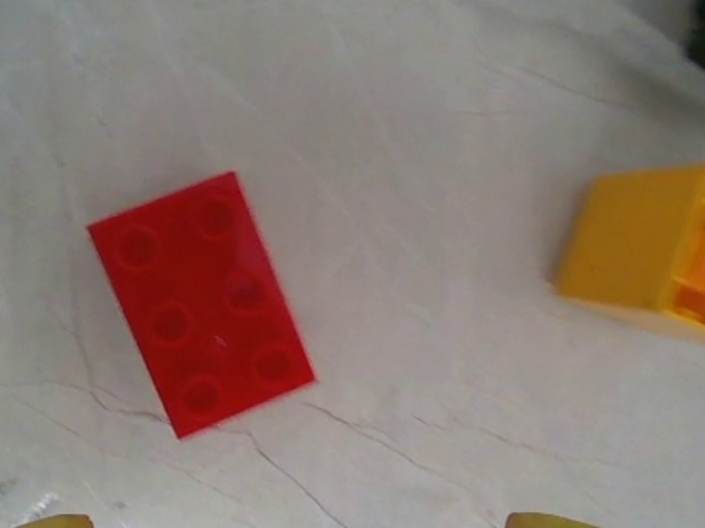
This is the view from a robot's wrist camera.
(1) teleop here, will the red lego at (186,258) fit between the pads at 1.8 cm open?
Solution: no
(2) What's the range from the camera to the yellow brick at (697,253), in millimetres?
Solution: 139 mm
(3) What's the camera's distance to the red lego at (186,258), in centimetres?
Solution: 13.6 cm
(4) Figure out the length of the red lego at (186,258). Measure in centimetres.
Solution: 4.7 cm
